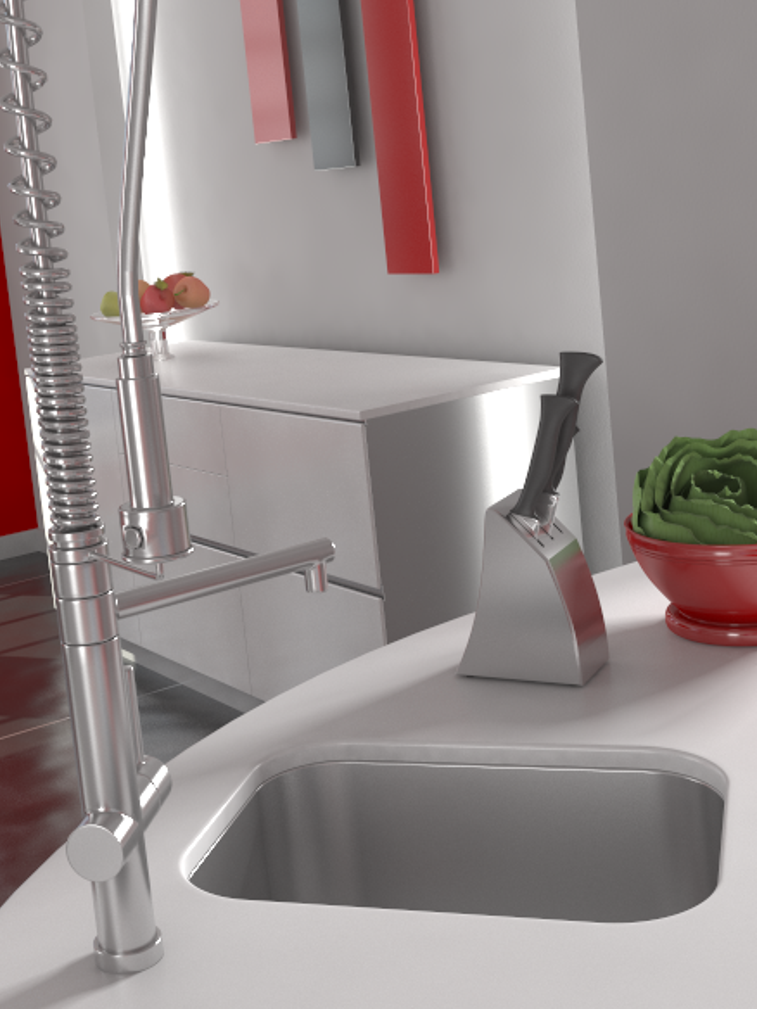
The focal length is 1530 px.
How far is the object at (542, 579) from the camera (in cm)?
156.8
